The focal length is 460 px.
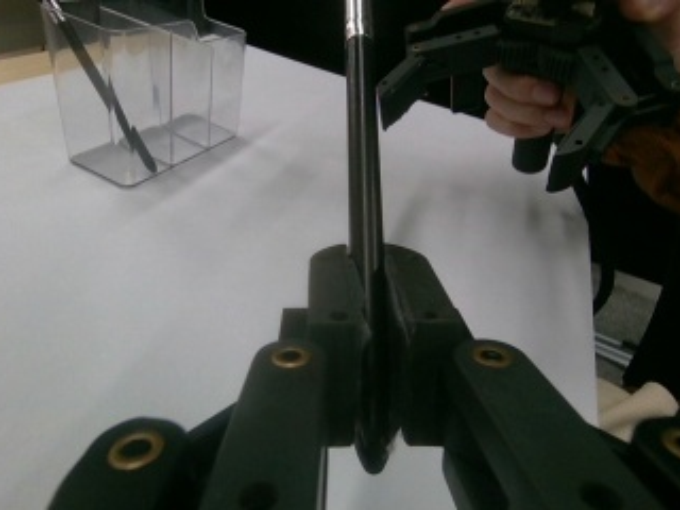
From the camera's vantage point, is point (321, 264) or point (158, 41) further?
point (158, 41)

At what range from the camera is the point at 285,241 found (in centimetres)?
29.6

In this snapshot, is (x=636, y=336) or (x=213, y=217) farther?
(x=636, y=336)

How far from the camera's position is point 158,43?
27.0 centimetres

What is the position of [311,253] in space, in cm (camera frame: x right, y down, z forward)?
(-1.8, -0.1, 29.1)

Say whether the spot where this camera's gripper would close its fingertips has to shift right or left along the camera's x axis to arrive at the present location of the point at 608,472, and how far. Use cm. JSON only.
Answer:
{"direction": "right", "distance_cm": 2.4}

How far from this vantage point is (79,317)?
0.700 ft

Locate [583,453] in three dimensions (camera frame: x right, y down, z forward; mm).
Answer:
(28, 23, 53)

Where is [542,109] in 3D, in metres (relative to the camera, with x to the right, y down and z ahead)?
(0.118, -0.085, 0.273)

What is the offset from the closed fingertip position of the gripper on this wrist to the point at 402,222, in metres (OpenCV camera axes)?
(0.041, -0.032, 0.231)

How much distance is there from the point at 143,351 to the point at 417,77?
0.20m

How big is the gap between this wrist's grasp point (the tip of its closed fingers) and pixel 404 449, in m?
0.12

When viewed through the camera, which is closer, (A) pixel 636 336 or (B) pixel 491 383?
(B) pixel 491 383

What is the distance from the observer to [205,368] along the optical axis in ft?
0.68

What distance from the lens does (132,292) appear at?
23.3 cm

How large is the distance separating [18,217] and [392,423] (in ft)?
0.86

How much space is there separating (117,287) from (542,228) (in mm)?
322

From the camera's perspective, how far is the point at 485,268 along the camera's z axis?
32.1 cm

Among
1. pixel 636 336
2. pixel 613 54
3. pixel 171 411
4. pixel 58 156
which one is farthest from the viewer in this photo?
pixel 636 336

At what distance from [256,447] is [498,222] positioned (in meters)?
0.35

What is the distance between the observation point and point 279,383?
0.07m

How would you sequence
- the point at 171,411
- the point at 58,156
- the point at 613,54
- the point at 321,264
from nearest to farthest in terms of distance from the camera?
1. the point at 321,264
2. the point at 171,411
3. the point at 613,54
4. the point at 58,156

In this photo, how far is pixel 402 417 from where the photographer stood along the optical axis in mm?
82

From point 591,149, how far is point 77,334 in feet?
0.79

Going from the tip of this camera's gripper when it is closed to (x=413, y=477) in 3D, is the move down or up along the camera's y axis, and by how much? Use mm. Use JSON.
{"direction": "down", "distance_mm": 83}

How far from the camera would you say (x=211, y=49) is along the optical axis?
31.3cm

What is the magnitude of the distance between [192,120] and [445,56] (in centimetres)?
18.1
